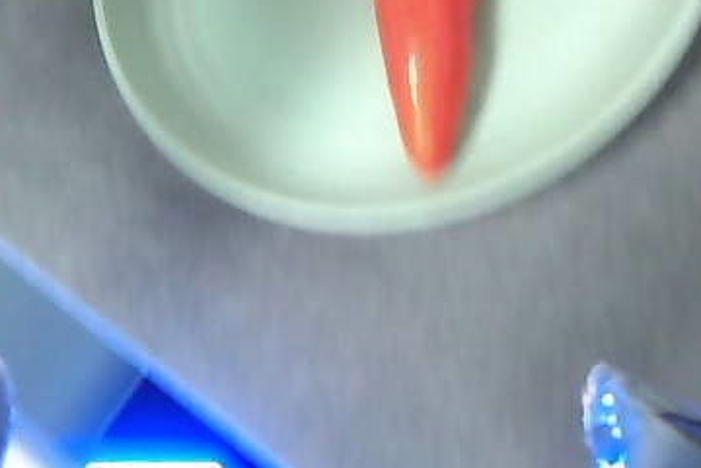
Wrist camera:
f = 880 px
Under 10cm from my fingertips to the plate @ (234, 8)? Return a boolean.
false
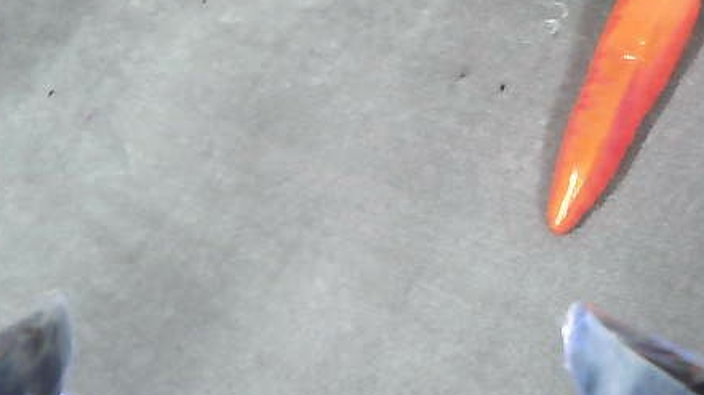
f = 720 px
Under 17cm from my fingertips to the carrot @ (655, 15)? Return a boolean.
false
